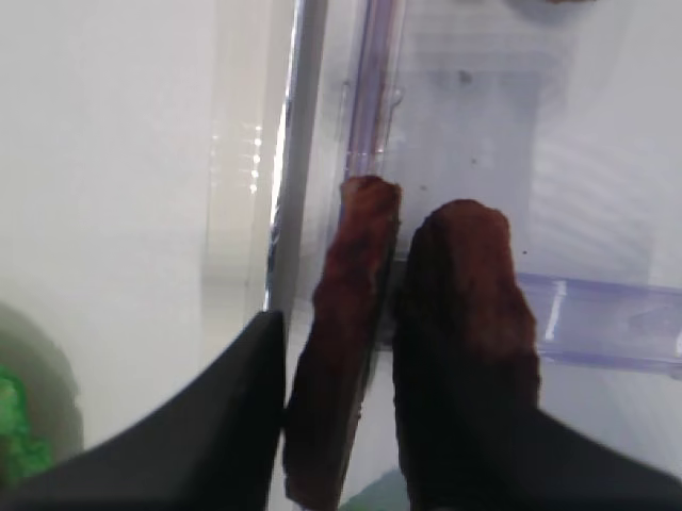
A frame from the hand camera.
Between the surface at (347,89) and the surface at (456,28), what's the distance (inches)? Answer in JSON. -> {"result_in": 1.7}
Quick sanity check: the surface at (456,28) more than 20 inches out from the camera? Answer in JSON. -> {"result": false}
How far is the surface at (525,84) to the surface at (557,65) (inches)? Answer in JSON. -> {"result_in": 0.5}
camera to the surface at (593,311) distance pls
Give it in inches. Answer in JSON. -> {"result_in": 8.1}
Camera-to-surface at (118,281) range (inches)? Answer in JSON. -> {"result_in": 7.6}
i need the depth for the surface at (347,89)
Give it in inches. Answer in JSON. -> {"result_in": 7.3}
